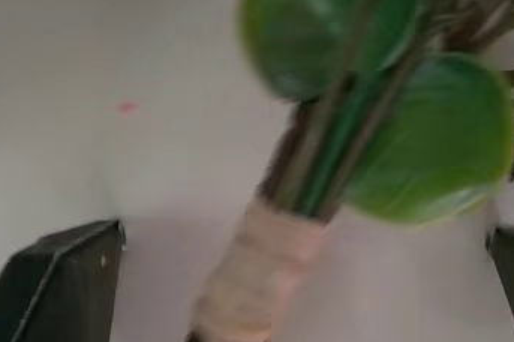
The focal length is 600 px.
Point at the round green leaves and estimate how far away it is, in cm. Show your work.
Pixel: (429, 138)
Edge pixels: (398, 223), (492, 73)
Size in pixels = √((492 - 398)² + (223 - 73)²) = 177 px
Real size ≈ 2.5 cm
Depth = focal length × real size / size in pixels = 600 × 2.5 / 177 = 8.5 cm
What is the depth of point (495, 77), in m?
0.084
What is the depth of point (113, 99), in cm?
10.5
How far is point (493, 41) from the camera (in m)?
0.095
